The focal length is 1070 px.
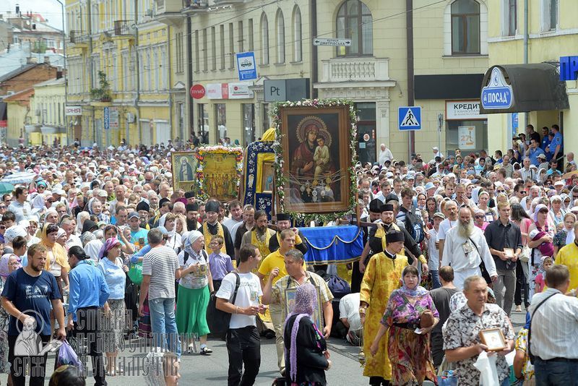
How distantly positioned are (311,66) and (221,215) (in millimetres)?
22850

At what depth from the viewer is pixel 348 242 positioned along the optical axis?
15.3 meters

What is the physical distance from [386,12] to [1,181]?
16.0m

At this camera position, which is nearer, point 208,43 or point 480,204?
point 480,204

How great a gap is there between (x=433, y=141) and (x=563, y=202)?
20.9 metres

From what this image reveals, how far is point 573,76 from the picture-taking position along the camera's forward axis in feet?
82.3

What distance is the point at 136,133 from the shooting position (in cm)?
6650

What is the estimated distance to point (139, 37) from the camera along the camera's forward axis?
2547 inches

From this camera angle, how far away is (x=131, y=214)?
1567 centimetres

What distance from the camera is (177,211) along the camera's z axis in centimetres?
1564

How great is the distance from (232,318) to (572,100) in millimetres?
18739

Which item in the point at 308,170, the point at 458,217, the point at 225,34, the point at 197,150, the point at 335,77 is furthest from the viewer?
the point at 225,34

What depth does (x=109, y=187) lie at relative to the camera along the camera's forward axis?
21391mm

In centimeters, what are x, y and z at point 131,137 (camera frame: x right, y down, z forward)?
(-999, -350, 6775)

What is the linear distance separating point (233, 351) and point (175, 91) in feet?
154

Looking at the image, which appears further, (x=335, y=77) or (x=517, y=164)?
(x=335, y=77)

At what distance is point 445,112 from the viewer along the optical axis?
37500 millimetres

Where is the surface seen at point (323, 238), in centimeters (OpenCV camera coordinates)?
(49, 65, 1514)

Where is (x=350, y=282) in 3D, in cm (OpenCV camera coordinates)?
(88, 127, 1520)

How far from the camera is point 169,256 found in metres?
12.0

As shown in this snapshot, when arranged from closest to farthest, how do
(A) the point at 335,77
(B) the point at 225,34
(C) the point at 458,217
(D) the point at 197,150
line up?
1. (C) the point at 458,217
2. (D) the point at 197,150
3. (A) the point at 335,77
4. (B) the point at 225,34

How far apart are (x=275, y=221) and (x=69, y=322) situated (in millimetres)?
5279

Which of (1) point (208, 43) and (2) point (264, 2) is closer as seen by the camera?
(2) point (264, 2)
